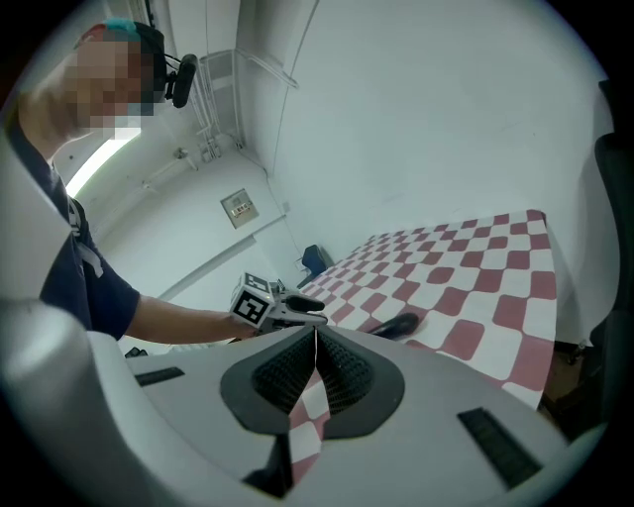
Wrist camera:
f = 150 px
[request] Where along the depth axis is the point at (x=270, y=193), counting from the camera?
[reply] I'd estimate 96.6 inches.
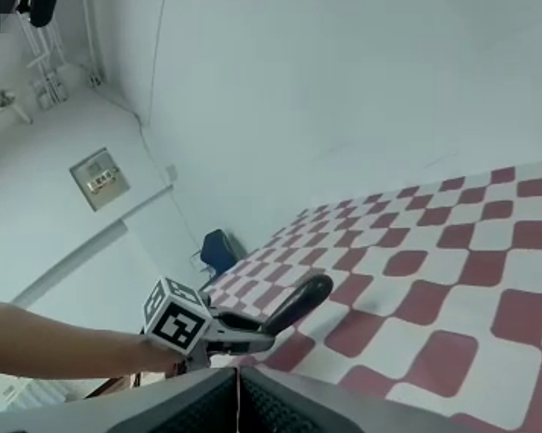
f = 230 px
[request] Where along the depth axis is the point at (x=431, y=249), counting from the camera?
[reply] I'd estimate 15.7 inches.
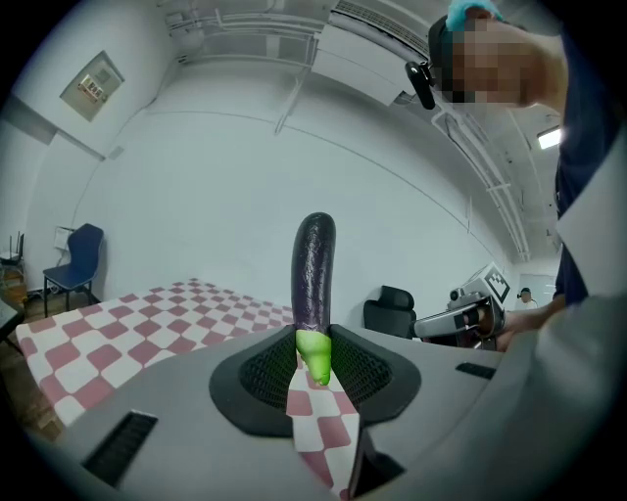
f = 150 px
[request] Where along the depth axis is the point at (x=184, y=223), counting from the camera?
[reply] I'd estimate 34.3 inches.
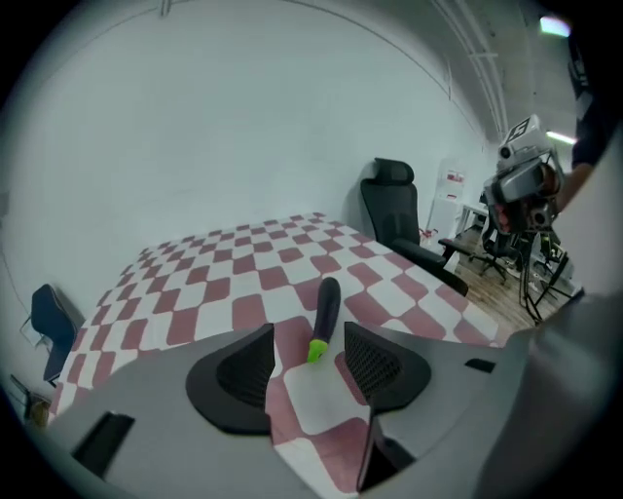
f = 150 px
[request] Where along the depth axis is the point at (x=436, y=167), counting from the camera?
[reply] I'd estimate 47.1 inches.
